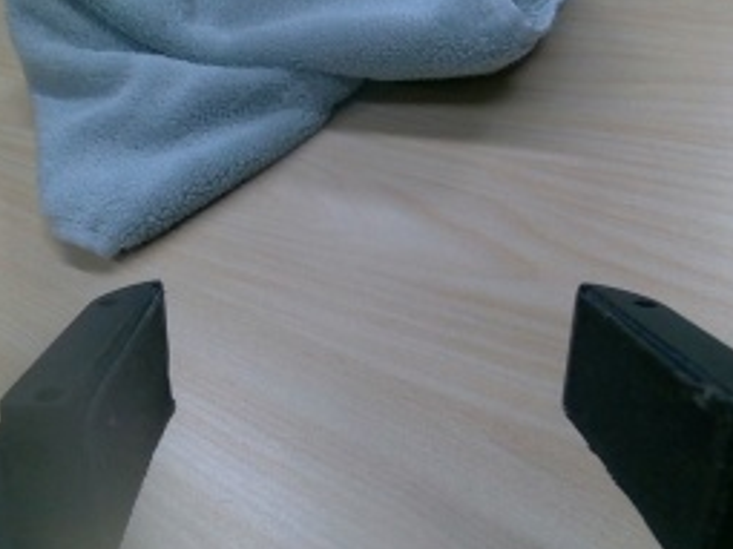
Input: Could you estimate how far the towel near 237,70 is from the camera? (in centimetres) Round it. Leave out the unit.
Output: 25
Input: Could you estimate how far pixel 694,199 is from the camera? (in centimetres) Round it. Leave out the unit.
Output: 21
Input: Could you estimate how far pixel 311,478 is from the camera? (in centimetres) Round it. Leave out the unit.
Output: 15
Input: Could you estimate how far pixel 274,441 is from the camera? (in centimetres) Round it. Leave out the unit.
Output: 16
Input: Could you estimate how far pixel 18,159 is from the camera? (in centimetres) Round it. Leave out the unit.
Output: 28
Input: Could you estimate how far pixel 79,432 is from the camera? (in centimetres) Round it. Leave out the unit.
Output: 6
